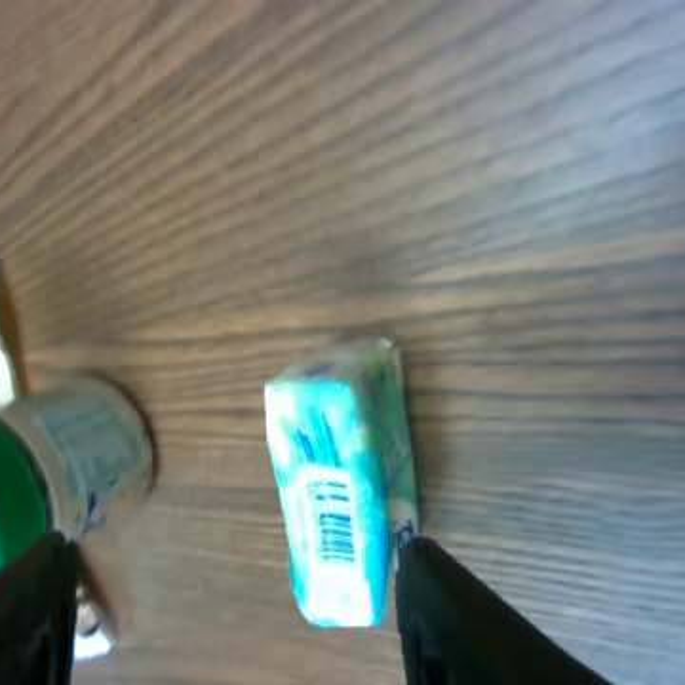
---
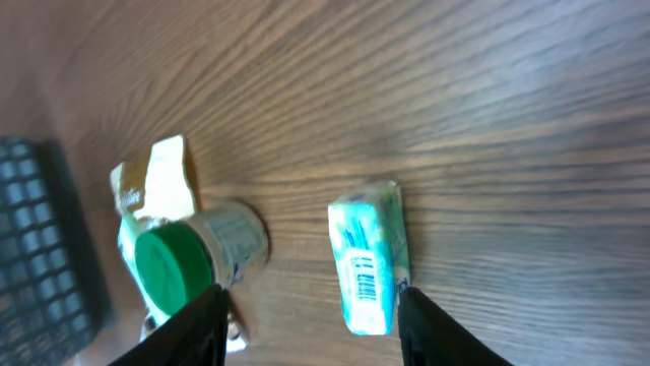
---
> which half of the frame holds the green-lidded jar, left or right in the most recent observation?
left
